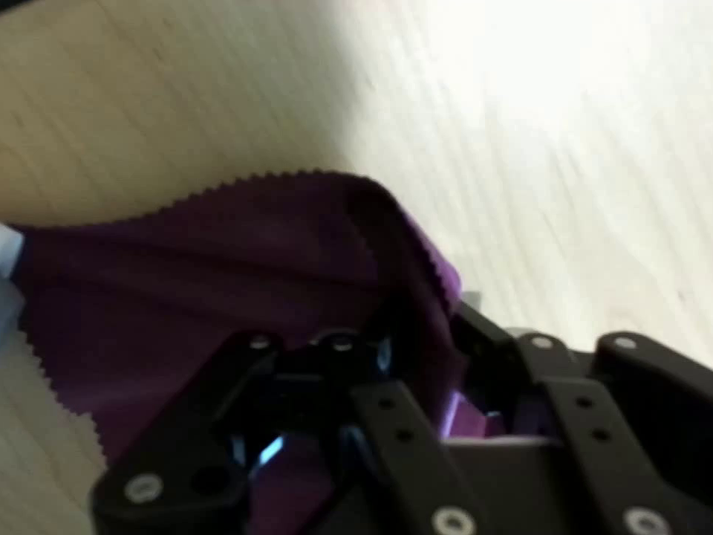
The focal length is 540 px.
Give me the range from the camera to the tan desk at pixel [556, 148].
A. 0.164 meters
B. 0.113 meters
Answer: A
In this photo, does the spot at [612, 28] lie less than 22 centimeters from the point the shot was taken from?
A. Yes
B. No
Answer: A
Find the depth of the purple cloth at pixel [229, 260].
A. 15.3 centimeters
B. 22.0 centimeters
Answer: A
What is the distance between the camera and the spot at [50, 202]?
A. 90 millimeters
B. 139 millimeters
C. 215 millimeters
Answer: B
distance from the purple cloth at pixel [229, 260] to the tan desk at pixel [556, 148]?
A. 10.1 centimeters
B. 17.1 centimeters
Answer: A
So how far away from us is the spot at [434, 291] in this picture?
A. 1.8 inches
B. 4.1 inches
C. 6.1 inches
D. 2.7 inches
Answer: C
